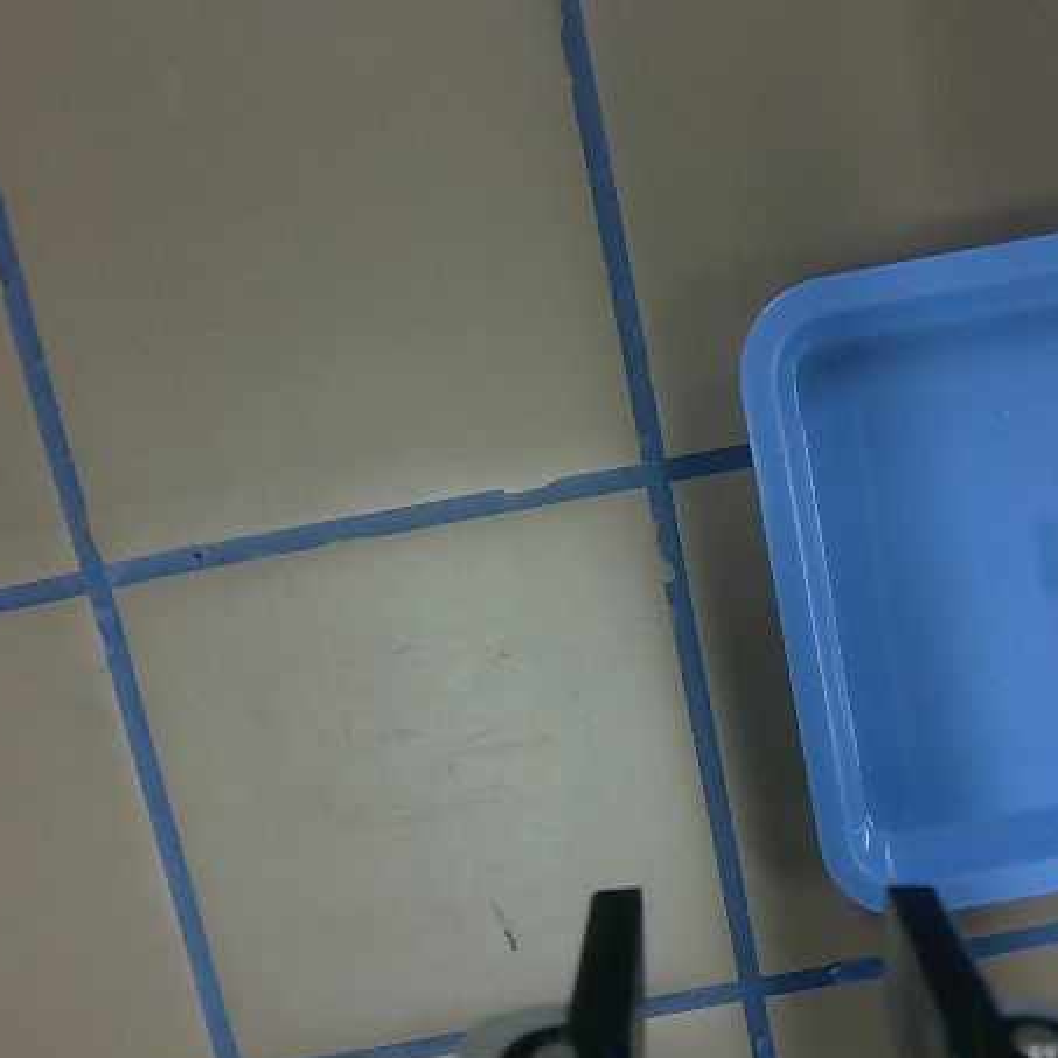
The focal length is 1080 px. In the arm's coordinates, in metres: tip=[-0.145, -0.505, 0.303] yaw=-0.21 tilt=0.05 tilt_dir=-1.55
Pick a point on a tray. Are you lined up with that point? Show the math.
Tray: pixel (954, 727)
Going straight down, the gripper lands at: (700, 590)
Error right in the image ≈ 0.111 m
Error up in the image ≈ -0.062 m
Image right, in the arm's axes = (cos(yaw), sin(yaw)) = (cos(-0.21), sin(-0.21)) = (0.978, -0.208)
Image up, in the arm's axes = (-sin(yaw), cos(yaw)) = (0.208, 0.978)
Move = error right × image right + error up × image up = 0.111 × (0.978, -0.208) + (-0.062) × (0.208, 0.978) = (0.096, -0.084) m
New position = tip + move = (-0.145, -0.505) + (0.096, -0.084) = (-0.049, -0.589) m
Distance to move = √(0.096² + (-0.084)²) = 0.128 m
Lined up (within 0.02 m)? 0.128 ≥ 0.02, so no
